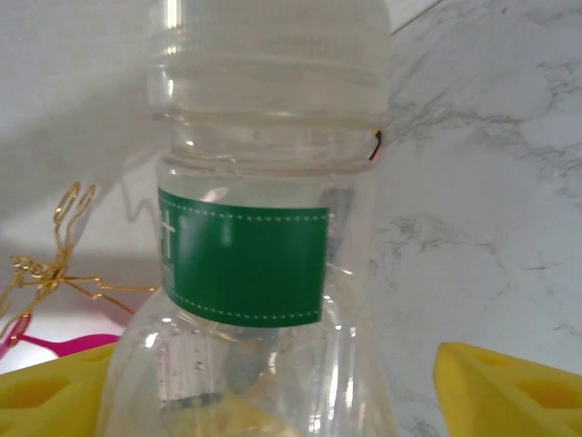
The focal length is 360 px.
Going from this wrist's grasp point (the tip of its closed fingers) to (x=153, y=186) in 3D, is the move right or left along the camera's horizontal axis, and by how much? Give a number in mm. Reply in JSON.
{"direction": "left", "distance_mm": 243}

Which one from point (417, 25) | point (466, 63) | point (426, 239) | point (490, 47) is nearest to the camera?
point (426, 239)

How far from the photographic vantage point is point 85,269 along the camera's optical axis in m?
0.593

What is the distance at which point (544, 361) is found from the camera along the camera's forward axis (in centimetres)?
20.2

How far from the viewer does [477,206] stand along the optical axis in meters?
0.290

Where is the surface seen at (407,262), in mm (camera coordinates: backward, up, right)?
(-335, -38, 110)

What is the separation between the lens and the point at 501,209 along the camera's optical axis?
0.884 feet

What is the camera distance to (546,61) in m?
0.290

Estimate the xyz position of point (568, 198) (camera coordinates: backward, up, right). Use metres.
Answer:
(-0.229, 0.015, 0.180)

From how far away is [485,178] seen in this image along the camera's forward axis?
0.969ft

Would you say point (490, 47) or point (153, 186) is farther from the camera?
point (153, 186)

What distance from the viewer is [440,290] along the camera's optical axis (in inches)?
11.33

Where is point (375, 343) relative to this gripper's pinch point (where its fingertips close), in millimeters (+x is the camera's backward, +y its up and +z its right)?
(-235, -76, 77)

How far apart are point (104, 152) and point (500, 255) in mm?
591

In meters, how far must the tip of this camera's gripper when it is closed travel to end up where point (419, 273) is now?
0.250

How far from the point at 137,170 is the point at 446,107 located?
493mm

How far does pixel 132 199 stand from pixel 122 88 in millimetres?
188

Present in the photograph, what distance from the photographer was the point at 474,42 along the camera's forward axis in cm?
38.7

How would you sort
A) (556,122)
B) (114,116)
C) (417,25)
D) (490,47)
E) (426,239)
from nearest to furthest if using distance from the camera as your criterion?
1. (556,122)
2. (426,239)
3. (490,47)
4. (417,25)
5. (114,116)

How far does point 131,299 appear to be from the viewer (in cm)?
62.2

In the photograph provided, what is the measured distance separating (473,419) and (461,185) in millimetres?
276

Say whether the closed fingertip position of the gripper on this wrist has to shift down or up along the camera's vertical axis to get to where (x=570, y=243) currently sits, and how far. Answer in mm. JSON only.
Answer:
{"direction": "up", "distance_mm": 23}

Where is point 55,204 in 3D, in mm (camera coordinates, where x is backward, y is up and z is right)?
(-568, 27, -378)

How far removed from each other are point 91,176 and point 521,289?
61.1cm

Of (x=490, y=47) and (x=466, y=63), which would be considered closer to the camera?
(x=490, y=47)

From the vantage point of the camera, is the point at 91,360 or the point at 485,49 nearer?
the point at 91,360

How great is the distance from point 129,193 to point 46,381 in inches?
23.42
